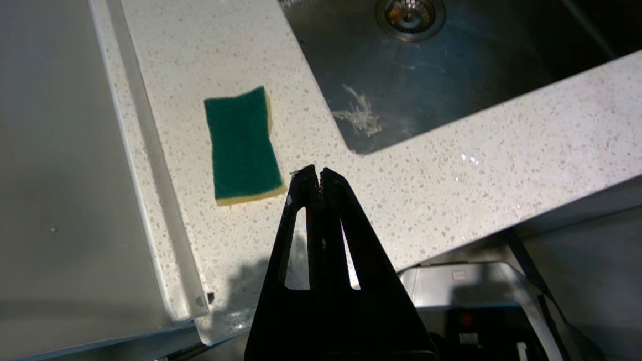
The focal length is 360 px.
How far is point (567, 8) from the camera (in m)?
0.609
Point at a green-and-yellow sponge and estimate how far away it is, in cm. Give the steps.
Position in the image: (243, 146)
Edges: (211, 152), (269, 140)
Size in the image = √((269 − 211)² + (152 − 140)²) = 59 px
Physical size ≈ 5.2 cm
Distance = focal length × physical size / size in the image = 360 × 5.2 / 59 = 31.7 cm
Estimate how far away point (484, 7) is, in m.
0.623
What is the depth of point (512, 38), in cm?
60.3
